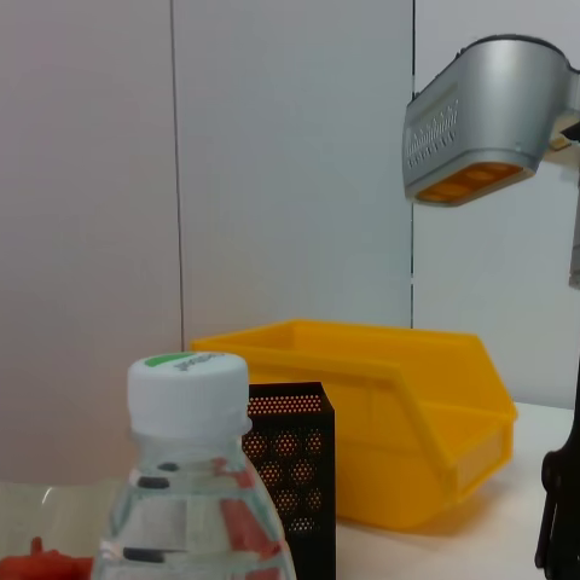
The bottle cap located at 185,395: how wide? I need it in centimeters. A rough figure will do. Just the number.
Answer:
3
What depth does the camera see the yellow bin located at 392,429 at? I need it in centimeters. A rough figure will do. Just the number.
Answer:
49
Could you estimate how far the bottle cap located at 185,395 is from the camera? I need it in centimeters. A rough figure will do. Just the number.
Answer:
19
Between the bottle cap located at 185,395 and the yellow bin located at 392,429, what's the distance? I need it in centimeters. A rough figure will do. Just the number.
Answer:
31
